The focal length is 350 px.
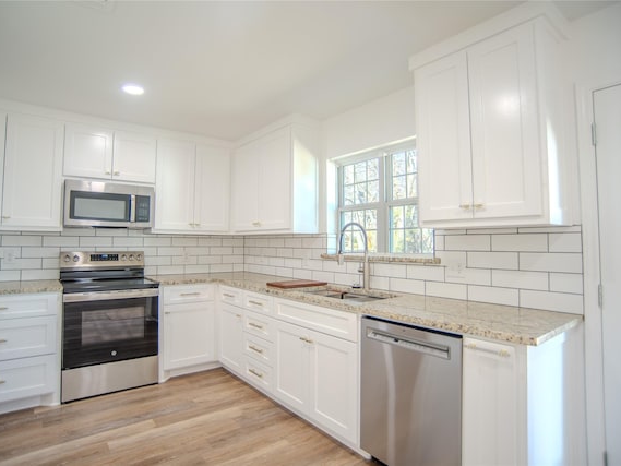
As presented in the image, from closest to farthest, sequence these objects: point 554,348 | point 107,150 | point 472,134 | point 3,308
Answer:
point 554,348
point 472,134
point 3,308
point 107,150

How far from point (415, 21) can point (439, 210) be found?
0.99 meters

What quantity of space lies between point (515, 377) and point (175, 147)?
338cm

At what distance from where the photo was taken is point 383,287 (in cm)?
265

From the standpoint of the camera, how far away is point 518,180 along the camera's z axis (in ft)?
5.66

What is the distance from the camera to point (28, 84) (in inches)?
97.5

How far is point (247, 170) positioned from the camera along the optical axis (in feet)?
11.9

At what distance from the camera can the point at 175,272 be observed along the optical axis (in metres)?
3.82

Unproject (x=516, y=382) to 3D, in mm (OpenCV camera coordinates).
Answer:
(805, 585, 1410)

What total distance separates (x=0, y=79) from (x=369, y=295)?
9.76ft

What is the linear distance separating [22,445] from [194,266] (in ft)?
6.92

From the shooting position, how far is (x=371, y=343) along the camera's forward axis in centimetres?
194

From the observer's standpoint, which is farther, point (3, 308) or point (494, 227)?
point (3, 308)

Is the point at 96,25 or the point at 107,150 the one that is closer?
the point at 96,25

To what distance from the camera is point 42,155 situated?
2892 millimetres

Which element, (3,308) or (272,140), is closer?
(3,308)

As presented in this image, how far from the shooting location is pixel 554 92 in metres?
1.77

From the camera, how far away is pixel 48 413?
8.27 ft

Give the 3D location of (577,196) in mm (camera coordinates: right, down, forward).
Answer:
(1343, -181, 1822)

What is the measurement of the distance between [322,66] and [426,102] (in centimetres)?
69

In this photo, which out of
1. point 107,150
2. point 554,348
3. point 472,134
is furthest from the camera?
point 107,150

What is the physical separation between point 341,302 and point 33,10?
86.5 inches

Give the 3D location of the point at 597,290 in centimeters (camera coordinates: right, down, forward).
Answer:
(138, 28, 175)
